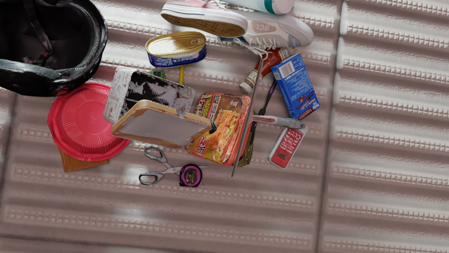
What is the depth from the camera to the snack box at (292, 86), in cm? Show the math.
Edges: (284, 59), (308, 115)
Real size across the view ≈ 15.6 cm
Size in the image = √((308 - 284)² + (115 - 59)²) = 61 px
Focal length ≈ 320 px
Distance = focal length · real size / size in the image = 320 · 15.6 / 61 = 81.8 cm
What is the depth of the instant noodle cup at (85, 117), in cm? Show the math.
Edges: (80, 86), (107, 159)
Real size across the view ≈ 18.2 cm
Size in the image = √((107 - 80)² + (159 - 86)²) = 78 px
Distance = focal length · real size / size in the image = 320 · 18.2 / 78 = 74.7 cm
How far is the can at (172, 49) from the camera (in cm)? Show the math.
Edges: (147, 53), (206, 45)
Real size across the view ≈ 14.7 cm
Size in the image = √((206 - 147)² + (53 - 45)²) = 60 px
Distance = focal length · real size / size in the image = 320 · 14.7 / 60 = 78.4 cm
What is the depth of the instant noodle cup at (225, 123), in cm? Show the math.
Edges: (227, 93), (208, 160)
Real size across the view ≈ 16.5 cm
Size in the image = √((227 - 208)² + (160 - 93)²) = 70 px
Distance = focal length · real size / size in the image = 320 · 16.5 / 70 = 75.4 cm
